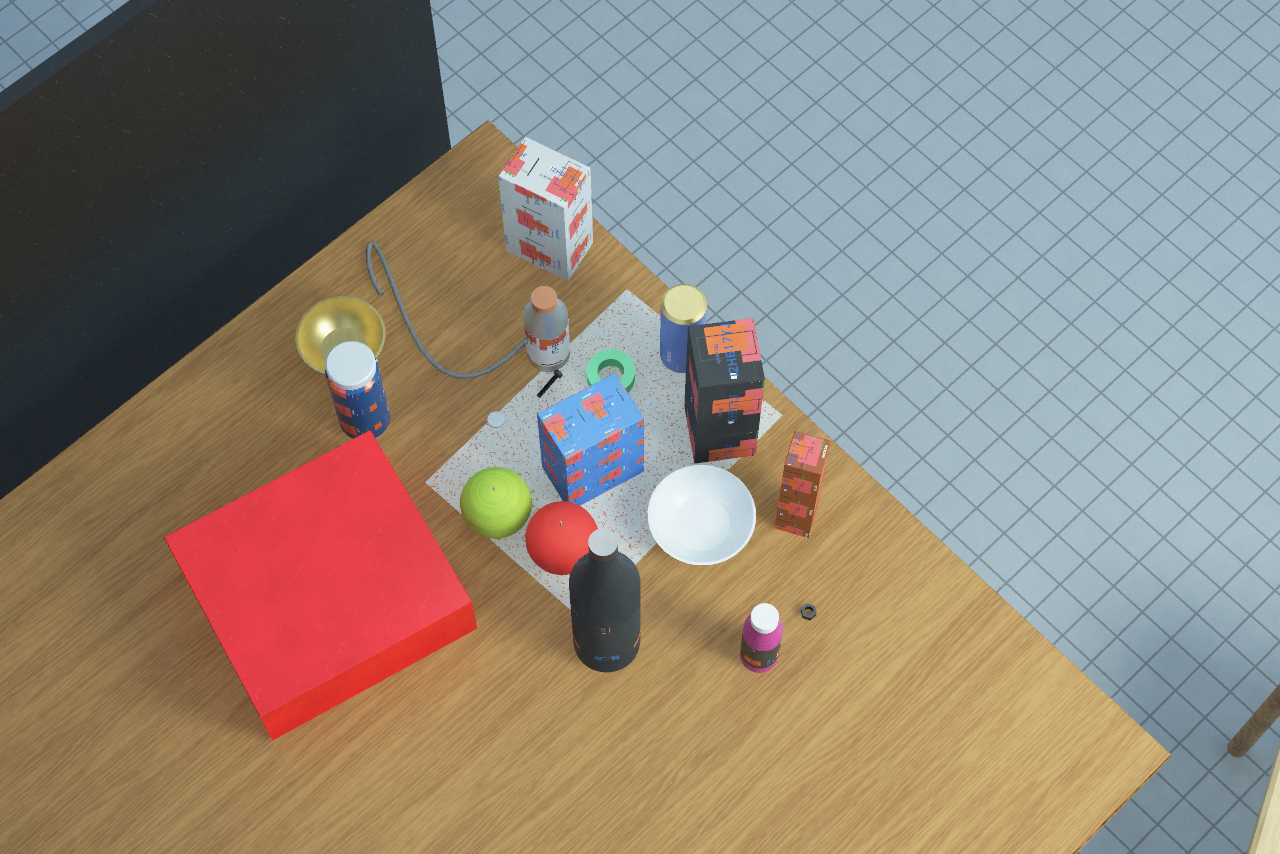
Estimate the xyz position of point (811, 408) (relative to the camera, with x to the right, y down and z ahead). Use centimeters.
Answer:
(26.7, -2.9, 339.2)

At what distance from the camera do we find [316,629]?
7.815 feet

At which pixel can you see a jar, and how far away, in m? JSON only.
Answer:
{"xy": [357, 389], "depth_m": 2.453}

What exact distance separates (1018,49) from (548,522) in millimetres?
1613

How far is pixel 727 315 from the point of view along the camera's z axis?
3.461 m

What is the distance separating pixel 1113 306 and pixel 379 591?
1.537m

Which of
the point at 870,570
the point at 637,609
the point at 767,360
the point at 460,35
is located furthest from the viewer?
the point at 460,35

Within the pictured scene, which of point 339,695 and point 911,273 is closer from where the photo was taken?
point 339,695

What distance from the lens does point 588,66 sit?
144.01 inches

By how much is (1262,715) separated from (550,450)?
3.801 feet

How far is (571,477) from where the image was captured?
2453mm

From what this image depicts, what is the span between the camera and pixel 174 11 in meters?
2.318

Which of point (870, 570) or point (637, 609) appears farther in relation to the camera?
point (870, 570)

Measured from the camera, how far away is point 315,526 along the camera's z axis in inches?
95.78

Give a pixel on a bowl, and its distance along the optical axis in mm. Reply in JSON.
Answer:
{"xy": [701, 515], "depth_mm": 2530}

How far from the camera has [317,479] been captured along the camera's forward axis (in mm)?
2457

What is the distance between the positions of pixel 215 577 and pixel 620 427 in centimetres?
47.7

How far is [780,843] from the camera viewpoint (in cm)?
237.4

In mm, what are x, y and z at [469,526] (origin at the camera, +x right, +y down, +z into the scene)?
(-195, 114, 2490)
